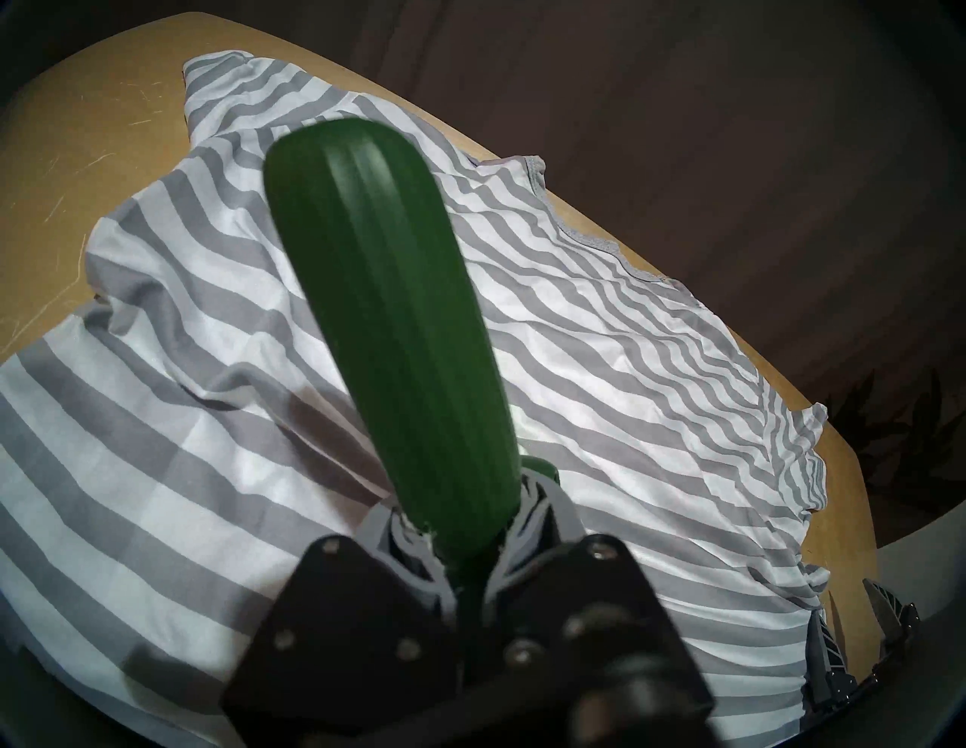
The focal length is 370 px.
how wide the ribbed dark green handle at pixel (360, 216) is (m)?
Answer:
Around 0.031m, I'd say.
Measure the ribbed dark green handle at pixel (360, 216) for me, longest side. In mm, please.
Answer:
It comes to about 96mm.
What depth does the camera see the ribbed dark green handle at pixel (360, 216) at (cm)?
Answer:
Estimated at 6.0cm.
